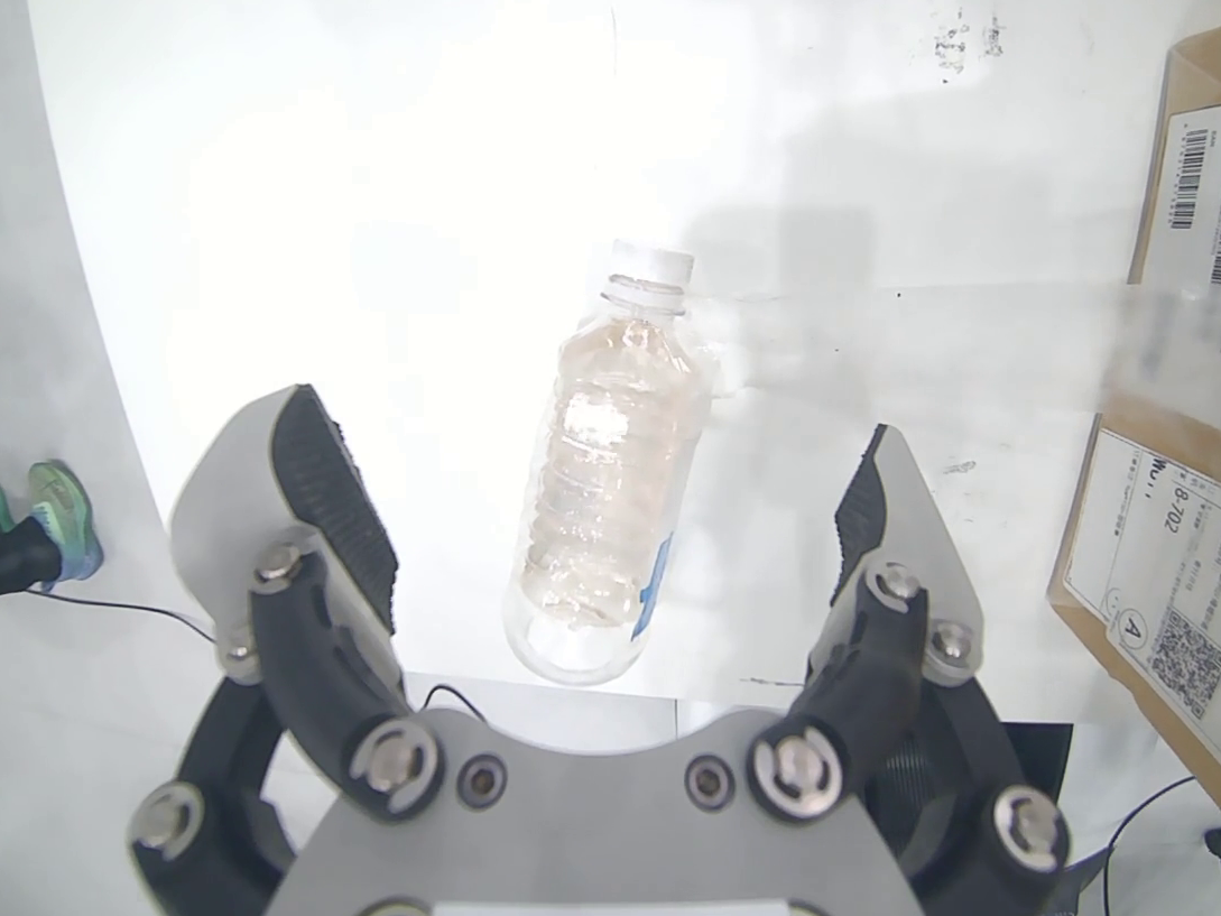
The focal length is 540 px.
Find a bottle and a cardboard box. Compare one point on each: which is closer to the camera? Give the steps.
Bottle: at (634, 397), depth ≈ 19.6 cm
Cardboard box: at (1172, 619), depth ≈ 16.8 cm
Comparison: 16.8 < 19.6
Closer to the camera: cardboard box
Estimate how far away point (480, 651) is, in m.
0.312
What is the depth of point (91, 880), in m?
1.753
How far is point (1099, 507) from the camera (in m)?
0.216
